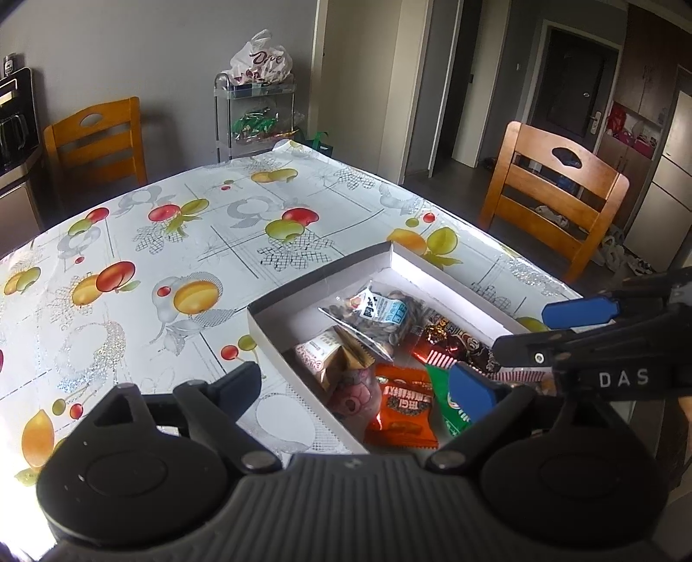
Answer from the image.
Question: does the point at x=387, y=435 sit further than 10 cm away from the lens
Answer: Yes

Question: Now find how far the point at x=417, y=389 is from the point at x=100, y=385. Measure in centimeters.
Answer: 29.4 cm

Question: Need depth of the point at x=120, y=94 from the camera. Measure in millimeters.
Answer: 869 mm

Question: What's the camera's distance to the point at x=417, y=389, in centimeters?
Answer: 24.2 cm

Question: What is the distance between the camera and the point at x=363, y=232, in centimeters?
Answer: 44.9 cm

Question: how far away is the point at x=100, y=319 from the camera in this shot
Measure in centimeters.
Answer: 28.4 cm

